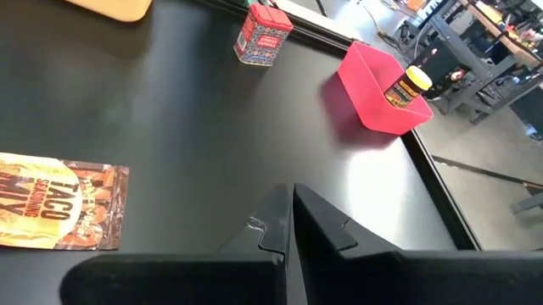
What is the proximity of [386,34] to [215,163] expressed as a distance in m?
4.00

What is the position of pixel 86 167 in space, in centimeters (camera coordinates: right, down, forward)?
(-16.6, 1.5, 24.9)

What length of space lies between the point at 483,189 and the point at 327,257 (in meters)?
3.03

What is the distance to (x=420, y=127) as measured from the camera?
2597 mm

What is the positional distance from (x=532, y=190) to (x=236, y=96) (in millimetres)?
3817

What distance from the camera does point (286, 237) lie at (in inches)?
2.59

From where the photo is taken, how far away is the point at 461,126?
306.9cm

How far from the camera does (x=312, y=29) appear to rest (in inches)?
24.69

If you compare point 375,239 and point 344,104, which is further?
point 344,104

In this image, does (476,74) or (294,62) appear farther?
(476,74)

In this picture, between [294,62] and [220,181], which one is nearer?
[220,181]

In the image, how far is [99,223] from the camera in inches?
9.01

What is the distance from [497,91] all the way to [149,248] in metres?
4.07

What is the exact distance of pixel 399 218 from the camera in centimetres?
40.3

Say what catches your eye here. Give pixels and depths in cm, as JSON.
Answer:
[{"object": "red blocky container", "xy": [261, 36], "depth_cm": 42.8}, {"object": "flat taco seasoning packet", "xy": [59, 202], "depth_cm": 22.1}]

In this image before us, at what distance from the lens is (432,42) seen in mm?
3119

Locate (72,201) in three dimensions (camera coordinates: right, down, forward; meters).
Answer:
(-0.164, 0.042, 0.227)

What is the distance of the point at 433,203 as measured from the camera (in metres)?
0.47
